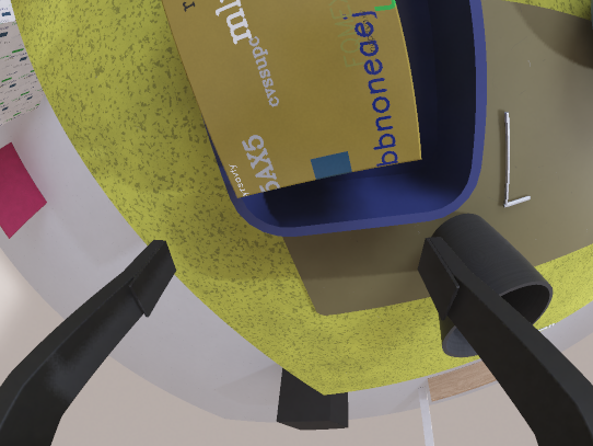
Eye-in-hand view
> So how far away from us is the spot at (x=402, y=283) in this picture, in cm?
22.6
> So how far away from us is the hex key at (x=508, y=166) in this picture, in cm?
14.4
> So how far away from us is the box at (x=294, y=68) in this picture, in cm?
6.5
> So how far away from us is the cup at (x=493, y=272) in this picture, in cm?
11.6
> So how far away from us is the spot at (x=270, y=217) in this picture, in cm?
14.1
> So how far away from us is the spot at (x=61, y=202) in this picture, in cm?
123.5
